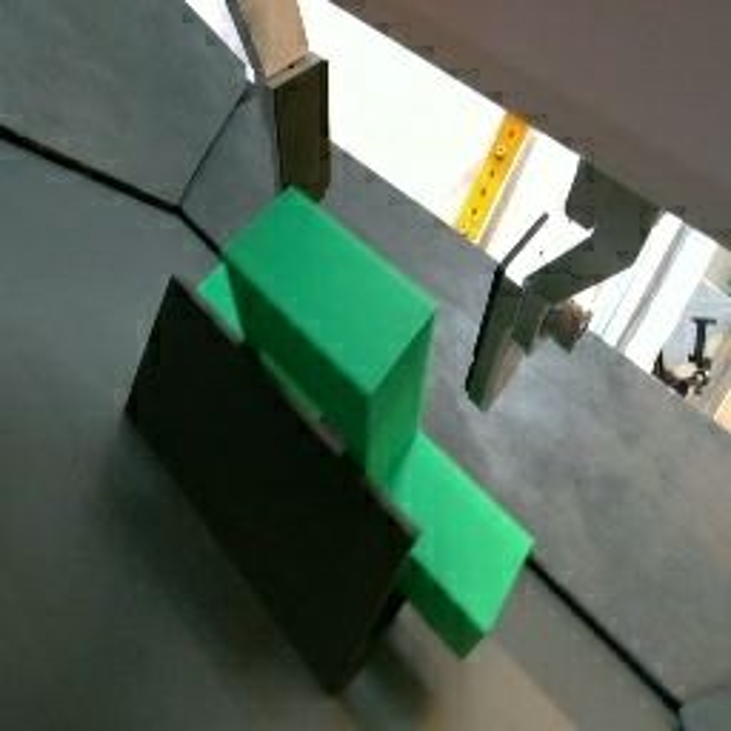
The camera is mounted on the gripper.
Prompt: is pixel x=406, y=289 closer than 90 mm to the camera
True or false?
Response: false

Prompt: How far off is pixel x=646, y=515 from whoever took this picture?
Response: Somewhere near 347 mm.

Prompt: Estimate depth: pixel x=484, y=706.
Response: Roughly 179 mm from the viewpoint.

Prompt: From the camera, how far is pixel x=141, y=147?
Response: Around 450 mm.

Prompt: how far away is pixel x=49, y=109 from the camera in this shot
Response: 369 mm from the camera.

Prompt: What's the distance to pixel x=666, y=472 from the camera position?
Response: Estimated at 365 mm.

